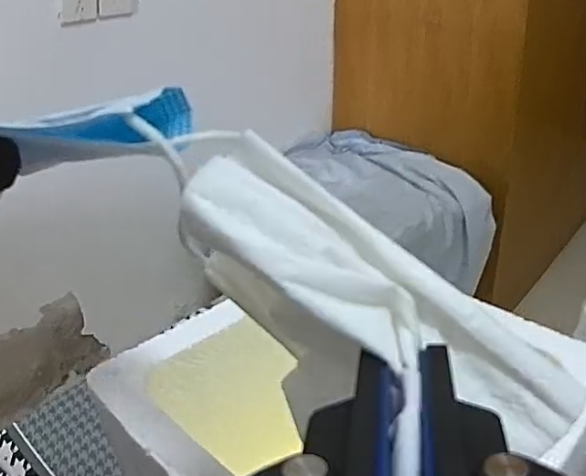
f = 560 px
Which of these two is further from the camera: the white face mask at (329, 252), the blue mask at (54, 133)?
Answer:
the blue mask
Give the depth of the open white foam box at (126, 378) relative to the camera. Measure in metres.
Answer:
around 0.23m
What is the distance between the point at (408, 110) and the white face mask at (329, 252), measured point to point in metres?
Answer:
around 1.44m
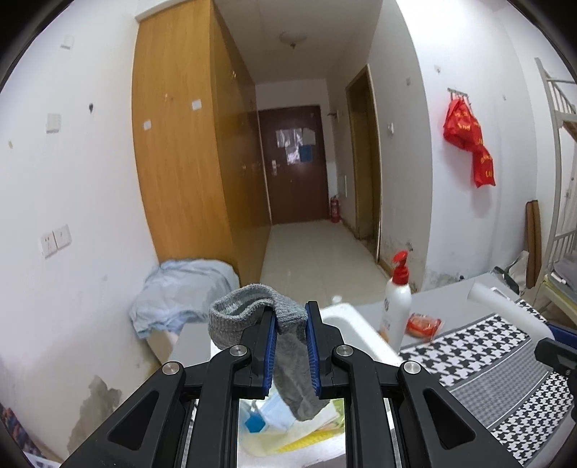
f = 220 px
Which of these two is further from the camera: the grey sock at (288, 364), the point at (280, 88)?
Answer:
the point at (280, 88)
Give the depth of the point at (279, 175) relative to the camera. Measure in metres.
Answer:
around 3.59m
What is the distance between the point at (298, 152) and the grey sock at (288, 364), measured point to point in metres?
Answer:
around 3.75m
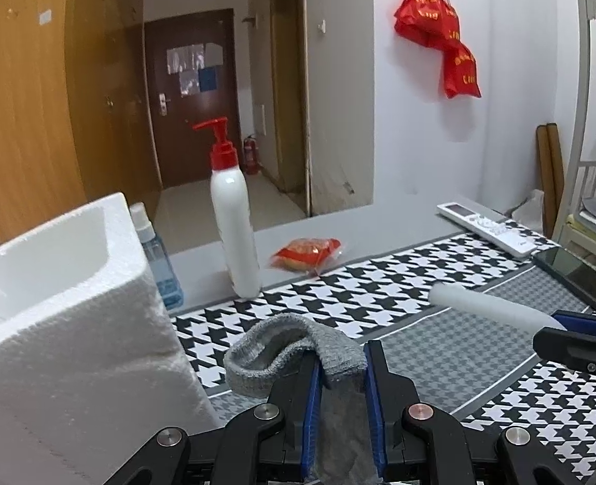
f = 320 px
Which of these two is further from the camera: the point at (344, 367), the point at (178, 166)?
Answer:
the point at (178, 166)
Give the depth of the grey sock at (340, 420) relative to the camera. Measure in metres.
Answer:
around 0.11m
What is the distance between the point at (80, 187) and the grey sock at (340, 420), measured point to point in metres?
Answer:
around 1.39m
